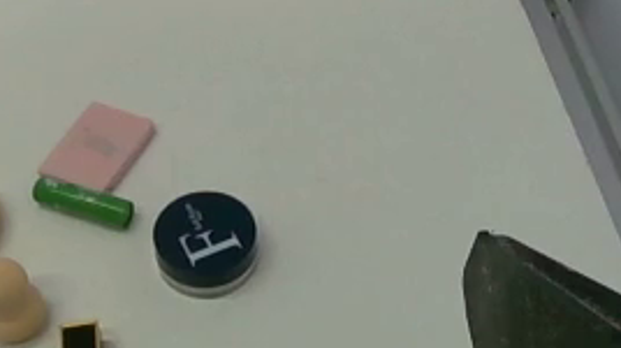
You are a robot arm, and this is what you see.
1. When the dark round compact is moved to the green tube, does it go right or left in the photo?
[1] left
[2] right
[1] left
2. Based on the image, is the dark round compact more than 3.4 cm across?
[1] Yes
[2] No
[1] Yes
